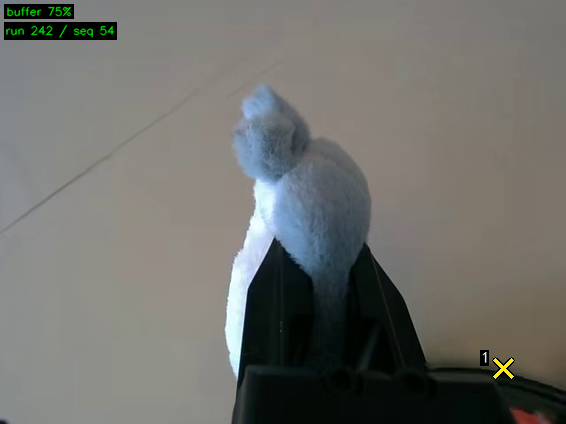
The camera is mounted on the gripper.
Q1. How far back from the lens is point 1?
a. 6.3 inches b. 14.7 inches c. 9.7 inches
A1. a

